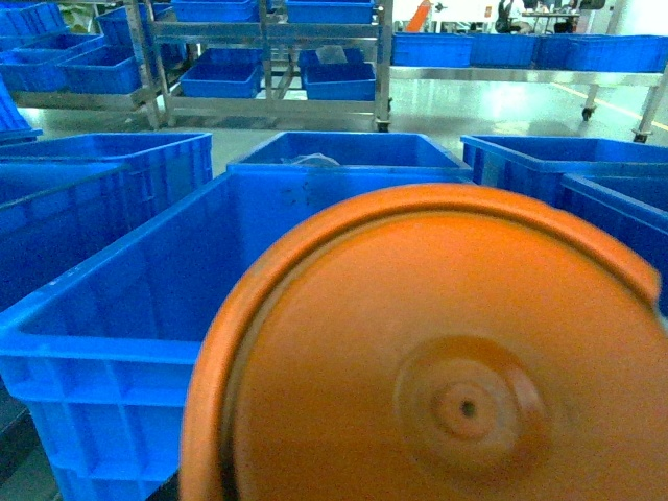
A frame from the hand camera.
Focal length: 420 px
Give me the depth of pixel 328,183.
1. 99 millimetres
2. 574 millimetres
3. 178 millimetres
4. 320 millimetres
2.
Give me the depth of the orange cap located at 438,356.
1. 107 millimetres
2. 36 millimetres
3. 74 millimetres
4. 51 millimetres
1.
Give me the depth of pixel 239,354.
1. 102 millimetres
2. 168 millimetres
1.
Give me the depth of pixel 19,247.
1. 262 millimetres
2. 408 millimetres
2.
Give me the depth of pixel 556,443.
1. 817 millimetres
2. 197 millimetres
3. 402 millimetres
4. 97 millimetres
4.
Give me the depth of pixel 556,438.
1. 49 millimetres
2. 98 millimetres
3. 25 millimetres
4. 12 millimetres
2.
